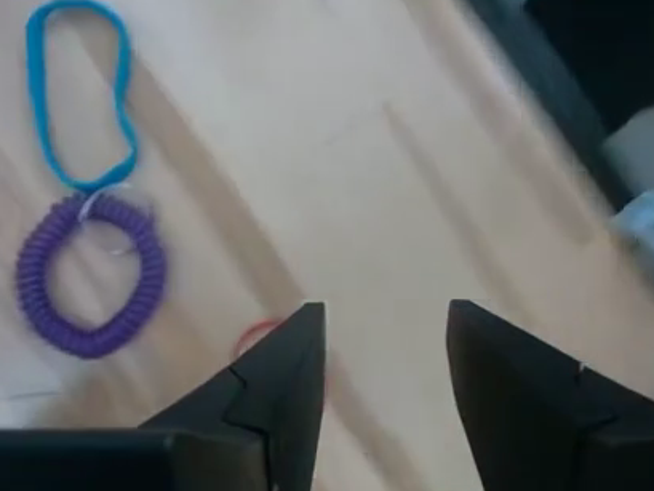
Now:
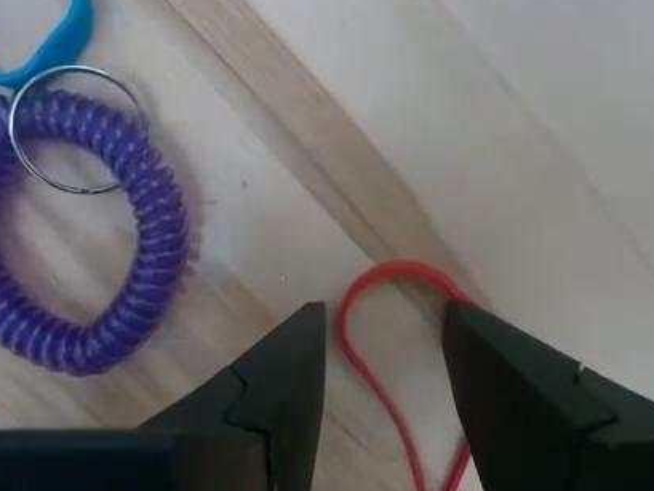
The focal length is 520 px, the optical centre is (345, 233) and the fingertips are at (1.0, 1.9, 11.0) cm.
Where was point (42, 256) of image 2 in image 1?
[70, 287]
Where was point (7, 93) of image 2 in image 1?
[81, 194]
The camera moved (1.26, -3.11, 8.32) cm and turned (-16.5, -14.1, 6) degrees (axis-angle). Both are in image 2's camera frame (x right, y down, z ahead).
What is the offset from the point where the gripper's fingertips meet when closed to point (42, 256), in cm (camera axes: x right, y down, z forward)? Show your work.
Match in image 1: (70, 287)
Lens distortion: small
With the camera's turn undone = (70, 287) rotated by (16.5, 14.1, -6) degrees = (216, 157)
Parallax in x = 216 - 42 = 174 px
Pixels from centre = 216 - 345 = -129 px
Depth = (focal length × move right - pixels from centre × move ahead) / parallax = (520 × 1.26 - (-129) × 8.32) / 174 = (655.2 - (-1073.28)) / 174 = 1728.48 / 174 = 9.9 cm
Right of the camera = (x - centre x) × depth / focal length = (42 - 345) × 9.9 / 520 = -5.8 cm
Down from the camera = (y - centre y) × depth / focal length = (256 - 233) × 9.9 / 520 = 0.4 cm
From the fingertips = (right, down, depth) - fingertips = (-5.8, 0.4, 9.9) - (1.0, 1.9, 11.0) = (-6.8, -1.5, -1.1) cm
Between the fingers? no
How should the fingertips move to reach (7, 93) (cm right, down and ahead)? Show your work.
Match in image 1: (81, 194)
Lens distortion: small
With the camera's turn undone = (81, 194) rotated by (16.5, 14.1, -6) degrees = (207, 67)
Parallax in x = 207 - 7 = 200 px
Pixels from centre = 207 - 345 = -138 px
Depth = (focal length × move right - pixels from centre × move ahead) / parallax = (520 × 1.26 - (-138) × 8.32) / 200 = (655.2 - (-1148.16)) / 200 = 1803.36 / 200 = 9.0 cm
Right of the camera = (x - centre x) × depth / focal length = (7 - 345) × 9.0 / 520 = -5.8 cm
Down from the camera = (y - centre y) × depth / focal length = (93 - 233) × 9.0 / 520 = -2.4 cm
From the fingertips = (right, down, depth) - fingertips = (-5.8, -2.4, 9.0) - (1.0, 1.9, 11.0) = (-6.8, -4.3, -2.0) cm
Between the fingers? no
